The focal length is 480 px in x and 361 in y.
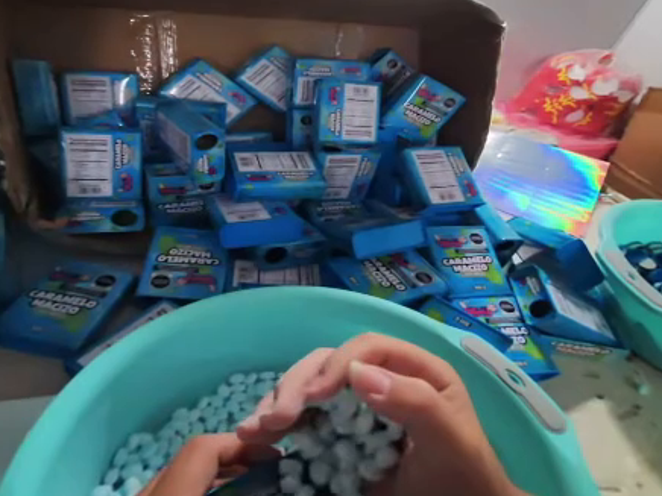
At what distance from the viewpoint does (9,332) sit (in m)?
0.40

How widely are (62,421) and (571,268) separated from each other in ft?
1.58

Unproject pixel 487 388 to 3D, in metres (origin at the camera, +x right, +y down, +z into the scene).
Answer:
(0.104, 0.119, 0.362)

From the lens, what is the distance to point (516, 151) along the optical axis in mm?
871

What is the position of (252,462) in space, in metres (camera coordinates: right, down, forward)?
(-0.038, 0.129, 0.258)

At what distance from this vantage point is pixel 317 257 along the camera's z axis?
50.9 cm

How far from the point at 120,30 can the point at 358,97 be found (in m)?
0.29

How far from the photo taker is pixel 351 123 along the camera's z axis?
538mm

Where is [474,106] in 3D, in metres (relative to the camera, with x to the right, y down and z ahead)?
(0.176, -0.229, 0.555)

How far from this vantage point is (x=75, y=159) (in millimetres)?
451

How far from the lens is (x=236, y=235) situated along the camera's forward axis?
1.536ft

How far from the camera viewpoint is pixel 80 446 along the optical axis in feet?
1.02

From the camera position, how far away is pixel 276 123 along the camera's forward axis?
0.60m

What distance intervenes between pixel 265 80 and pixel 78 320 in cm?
39.9

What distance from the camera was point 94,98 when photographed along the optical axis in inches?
18.86
